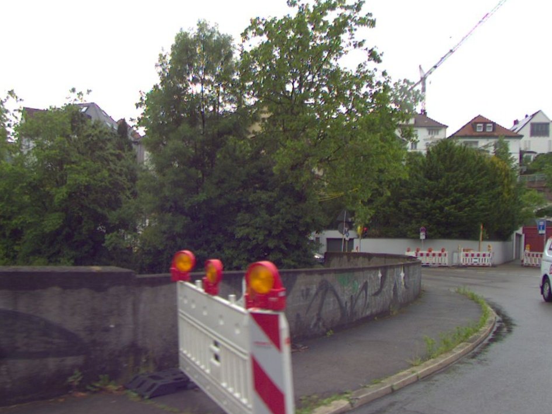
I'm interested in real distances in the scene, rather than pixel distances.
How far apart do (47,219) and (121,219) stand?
5525 mm

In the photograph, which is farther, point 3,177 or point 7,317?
point 3,177

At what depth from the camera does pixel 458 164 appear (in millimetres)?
47101

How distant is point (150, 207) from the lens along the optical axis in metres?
31.3

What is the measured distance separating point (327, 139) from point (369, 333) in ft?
67.3

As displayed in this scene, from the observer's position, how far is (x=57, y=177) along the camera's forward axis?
38.0 meters

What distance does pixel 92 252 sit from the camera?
39.0m

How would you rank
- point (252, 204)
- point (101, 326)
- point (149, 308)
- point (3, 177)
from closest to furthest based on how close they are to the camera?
point (101, 326) → point (149, 308) → point (252, 204) → point (3, 177)

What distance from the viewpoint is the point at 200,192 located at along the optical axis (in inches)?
1169

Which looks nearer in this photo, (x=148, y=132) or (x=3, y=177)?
(x=148, y=132)

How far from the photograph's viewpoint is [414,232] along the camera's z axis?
47.3m

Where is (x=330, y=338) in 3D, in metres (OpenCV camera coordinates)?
(0.79, 1.90, 8.87)

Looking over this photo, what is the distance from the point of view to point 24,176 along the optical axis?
35.1 m

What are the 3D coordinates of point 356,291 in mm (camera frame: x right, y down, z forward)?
(1345, 1406, 10370)

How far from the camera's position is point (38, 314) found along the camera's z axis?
4.89 meters

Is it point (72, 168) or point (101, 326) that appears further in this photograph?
point (72, 168)

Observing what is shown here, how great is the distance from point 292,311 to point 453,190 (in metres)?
40.3

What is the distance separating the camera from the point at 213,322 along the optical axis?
16.3 feet

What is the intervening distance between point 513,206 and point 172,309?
46200 millimetres

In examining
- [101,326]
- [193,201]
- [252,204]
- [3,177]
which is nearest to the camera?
[101,326]

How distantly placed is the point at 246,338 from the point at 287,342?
3.34 ft

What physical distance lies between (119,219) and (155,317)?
30775 millimetres

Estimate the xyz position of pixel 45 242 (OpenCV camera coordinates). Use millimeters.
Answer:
(-15480, 2242, 37216)
